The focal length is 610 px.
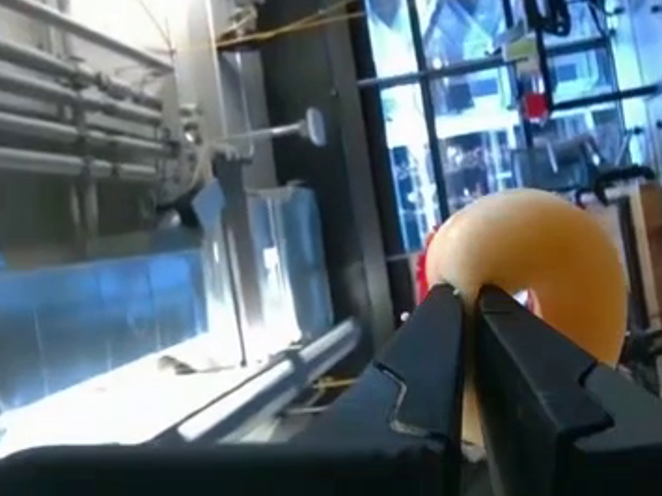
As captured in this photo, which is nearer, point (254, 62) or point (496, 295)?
point (496, 295)

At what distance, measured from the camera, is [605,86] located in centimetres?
387.7

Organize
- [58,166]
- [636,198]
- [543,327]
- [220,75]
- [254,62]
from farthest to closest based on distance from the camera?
[254,62] → [220,75] → [58,166] → [636,198] → [543,327]

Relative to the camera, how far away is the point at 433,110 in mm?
4194

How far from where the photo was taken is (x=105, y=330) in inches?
87.33

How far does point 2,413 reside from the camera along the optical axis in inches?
70.26

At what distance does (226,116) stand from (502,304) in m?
4.163

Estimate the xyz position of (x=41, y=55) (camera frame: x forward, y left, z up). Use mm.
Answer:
(2621, 1168, 795)

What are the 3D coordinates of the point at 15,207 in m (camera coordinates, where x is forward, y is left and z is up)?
(2.605, 1.241, 0.165)

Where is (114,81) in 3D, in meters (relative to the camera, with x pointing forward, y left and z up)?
(3.067, 1.032, 0.814)

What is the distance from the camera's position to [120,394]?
3.004 m

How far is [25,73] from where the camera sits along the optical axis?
8.567 feet

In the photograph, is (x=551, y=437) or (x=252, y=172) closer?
(x=551, y=437)

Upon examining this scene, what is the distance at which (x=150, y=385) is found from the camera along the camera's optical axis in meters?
3.289

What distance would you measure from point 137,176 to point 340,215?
157.8cm

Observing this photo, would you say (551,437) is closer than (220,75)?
Yes

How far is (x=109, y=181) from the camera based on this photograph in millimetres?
3092

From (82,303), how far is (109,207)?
105.5 cm

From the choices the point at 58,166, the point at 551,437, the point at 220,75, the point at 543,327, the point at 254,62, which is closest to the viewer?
the point at 551,437

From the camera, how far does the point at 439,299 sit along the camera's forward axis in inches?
3.83

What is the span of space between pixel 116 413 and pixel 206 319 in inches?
22.60

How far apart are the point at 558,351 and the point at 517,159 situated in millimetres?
4195

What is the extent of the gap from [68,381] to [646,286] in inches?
67.42
